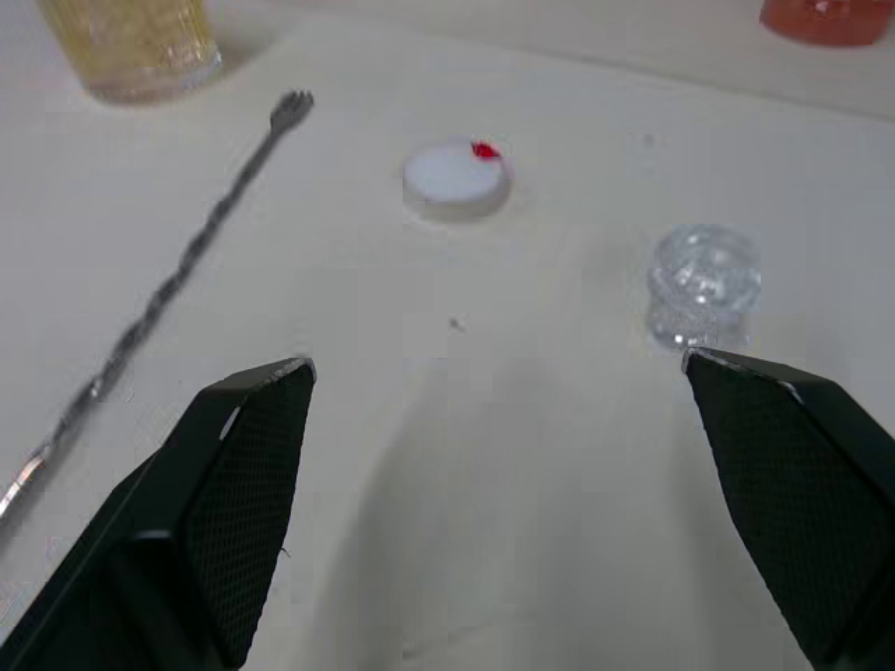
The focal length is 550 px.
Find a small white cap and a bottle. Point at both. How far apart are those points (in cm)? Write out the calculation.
Small white cap: at (455, 181), depth ≈ 21.2 cm
Bottle: at (815, 21), depth ≈ 28.5 cm
Difference across the image ≈ 22.0 cm
Depth difference = 28.5 − 21.2 = 7.3 cm
Total distance = √(difference across the image² + depth difference²) = √(22.0² + 7.3²) = 23.2 cm
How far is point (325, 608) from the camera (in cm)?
12.3
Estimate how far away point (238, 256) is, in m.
0.200
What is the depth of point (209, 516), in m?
0.061
